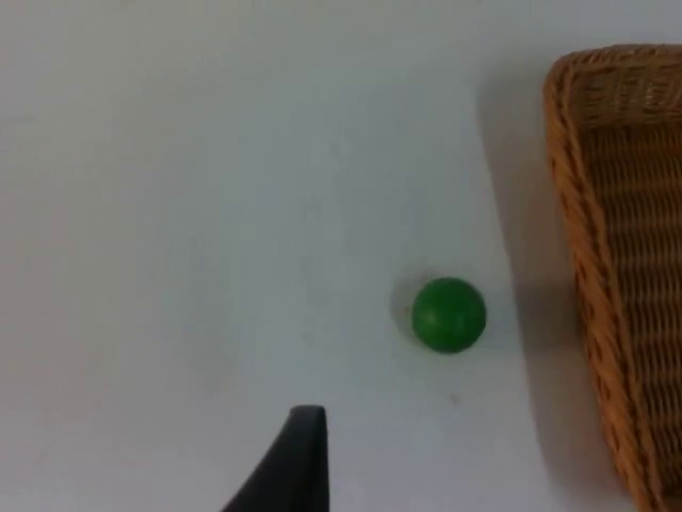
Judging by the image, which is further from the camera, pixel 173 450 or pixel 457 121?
pixel 457 121

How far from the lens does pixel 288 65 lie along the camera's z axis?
1.436ft

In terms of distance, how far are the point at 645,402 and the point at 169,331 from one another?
0.29 metres

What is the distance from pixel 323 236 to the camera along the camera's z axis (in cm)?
40.7

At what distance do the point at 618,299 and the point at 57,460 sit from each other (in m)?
0.32

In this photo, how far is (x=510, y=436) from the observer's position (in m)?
0.40

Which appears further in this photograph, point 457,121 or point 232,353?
point 457,121

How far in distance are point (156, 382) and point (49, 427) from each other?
0.186ft

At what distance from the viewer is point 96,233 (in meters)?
0.38

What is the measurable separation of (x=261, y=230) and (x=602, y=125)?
24.6 centimetres

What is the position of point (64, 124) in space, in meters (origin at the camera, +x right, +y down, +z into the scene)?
(-0.167, -0.085, 0.393)

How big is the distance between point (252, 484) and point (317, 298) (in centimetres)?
27.3

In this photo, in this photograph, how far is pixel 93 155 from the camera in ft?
1.28

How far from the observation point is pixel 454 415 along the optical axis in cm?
39.2

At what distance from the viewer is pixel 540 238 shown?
0.44 meters

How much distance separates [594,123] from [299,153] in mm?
202

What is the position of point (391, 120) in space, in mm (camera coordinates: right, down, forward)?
(31, -100, 442)

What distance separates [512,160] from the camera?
0.45m

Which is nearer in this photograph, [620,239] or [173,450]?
[173,450]

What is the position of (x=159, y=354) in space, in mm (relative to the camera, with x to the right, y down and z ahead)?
(-104, 48, 366)

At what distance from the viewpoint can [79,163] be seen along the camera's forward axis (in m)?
0.39
